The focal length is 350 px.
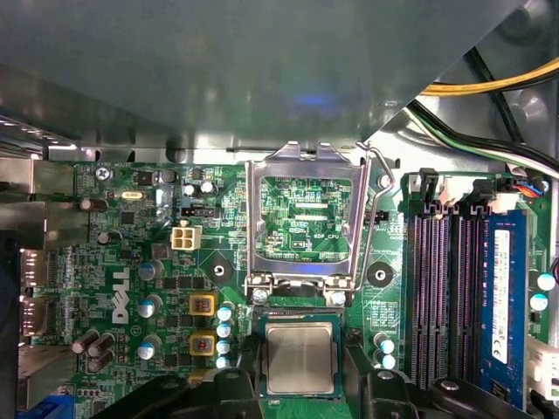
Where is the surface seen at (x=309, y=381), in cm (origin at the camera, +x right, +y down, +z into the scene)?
(1.4, 7.5, 15.4)

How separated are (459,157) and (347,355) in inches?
4.23

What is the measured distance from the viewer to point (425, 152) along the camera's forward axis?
0.169 meters

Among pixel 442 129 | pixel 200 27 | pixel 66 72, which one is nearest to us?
pixel 200 27

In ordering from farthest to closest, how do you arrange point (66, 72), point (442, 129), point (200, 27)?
point (442, 129)
point (66, 72)
point (200, 27)

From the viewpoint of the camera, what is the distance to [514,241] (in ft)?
0.439

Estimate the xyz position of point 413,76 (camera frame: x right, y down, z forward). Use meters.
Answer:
(0.031, -0.031, 0.078)

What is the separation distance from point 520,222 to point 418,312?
57 mm

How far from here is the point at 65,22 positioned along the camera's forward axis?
5.9 centimetres

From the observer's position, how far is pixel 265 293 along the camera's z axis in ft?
0.522

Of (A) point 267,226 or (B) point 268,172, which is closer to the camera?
(B) point 268,172

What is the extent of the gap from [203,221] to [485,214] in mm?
125

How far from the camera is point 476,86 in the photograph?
0.129m

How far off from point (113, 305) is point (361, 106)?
0.140m

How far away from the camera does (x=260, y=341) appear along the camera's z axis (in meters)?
0.151

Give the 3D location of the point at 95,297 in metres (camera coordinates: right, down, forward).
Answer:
(-0.086, 0.039, 0.162)

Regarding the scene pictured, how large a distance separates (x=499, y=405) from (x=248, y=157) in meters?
0.130

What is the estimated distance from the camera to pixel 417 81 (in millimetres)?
82

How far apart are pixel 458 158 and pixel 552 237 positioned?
0.058 meters

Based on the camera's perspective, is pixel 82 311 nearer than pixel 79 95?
No

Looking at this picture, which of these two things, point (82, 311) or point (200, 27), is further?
point (82, 311)

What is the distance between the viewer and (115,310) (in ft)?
0.531

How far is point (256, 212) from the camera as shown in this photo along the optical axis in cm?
15.5
